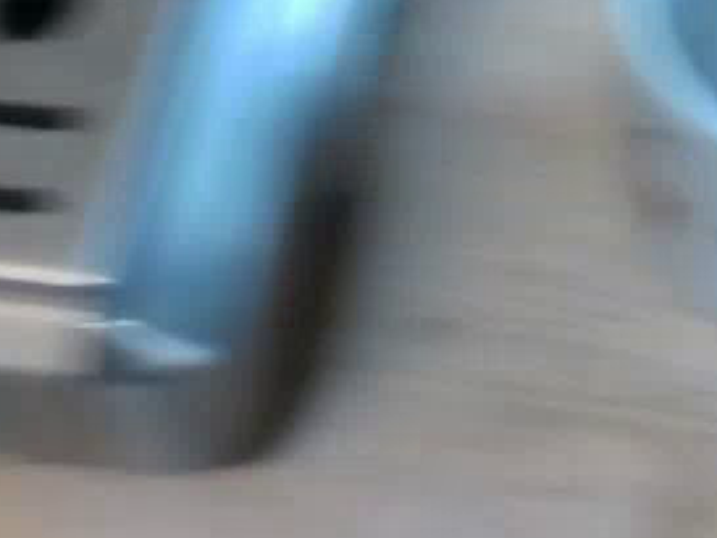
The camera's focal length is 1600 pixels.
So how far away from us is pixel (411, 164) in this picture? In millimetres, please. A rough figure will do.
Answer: 343
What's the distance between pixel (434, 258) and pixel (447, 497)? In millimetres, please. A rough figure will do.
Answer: 51
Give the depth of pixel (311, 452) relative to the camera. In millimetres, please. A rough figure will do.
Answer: 326
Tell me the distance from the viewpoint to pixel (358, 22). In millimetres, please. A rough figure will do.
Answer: 322
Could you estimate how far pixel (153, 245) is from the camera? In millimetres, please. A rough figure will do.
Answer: 282
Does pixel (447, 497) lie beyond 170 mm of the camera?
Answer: Yep
